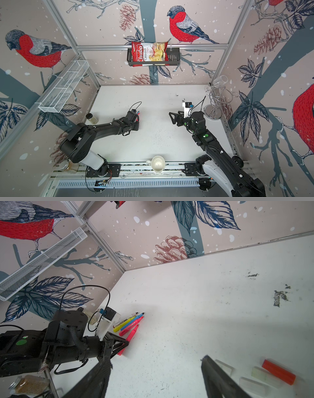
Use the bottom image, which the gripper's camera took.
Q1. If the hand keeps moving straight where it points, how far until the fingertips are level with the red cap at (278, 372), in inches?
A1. Around 2.0in to go.

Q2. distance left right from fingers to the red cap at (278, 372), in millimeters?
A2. 212mm to the right, approximately.

